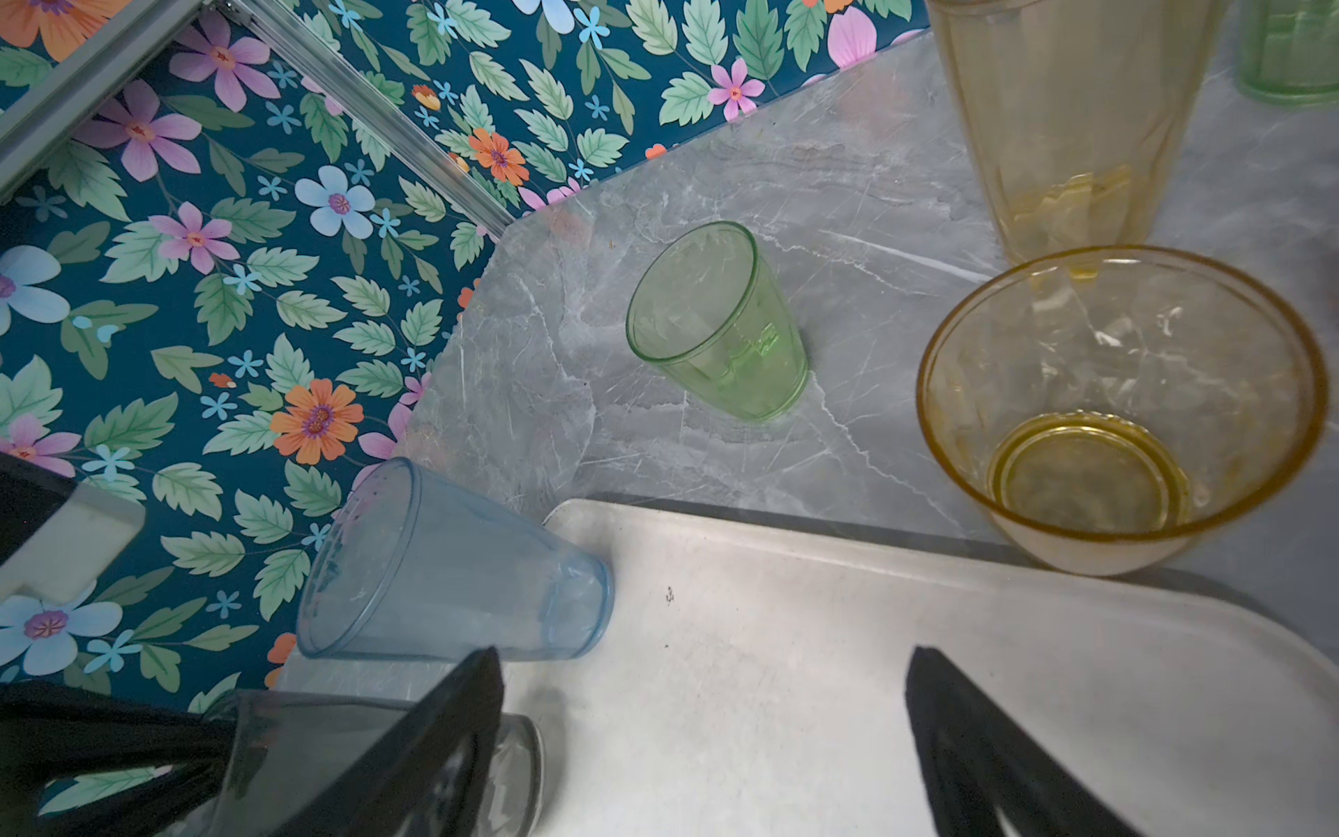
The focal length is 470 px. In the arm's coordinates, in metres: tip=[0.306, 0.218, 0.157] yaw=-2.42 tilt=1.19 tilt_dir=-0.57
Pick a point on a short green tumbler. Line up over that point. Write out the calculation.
Short green tumbler: pixel (727, 335)
Where the gripper would land: (897, 719)
Offset right in the image ≈ -0.017 m
Offset up in the image ≈ 0.141 m
Image right, in the arm's axes = (cos(yaw), sin(yaw)) = (cos(-2.42), sin(-2.42)) = (-0.751, -0.661)
Image up, in the arm's axes = (-sin(yaw), cos(yaw)) = (0.661, -0.751)
Move = offset right × image right + offset up × image up = -0.017 × (-0.751, -0.661) + 0.141 × (0.661, -0.751) = (0.106, -0.095) m
Goal = tip + move = (0.306, 0.218) + (0.106, -0.095) = (0.412, 0.123) m
Distance to move = √(0.106² + (-0.095)²) = 0.142 m
Lined up before the move (within 0.02 m)? 0.142 ≥ 0.02, so no
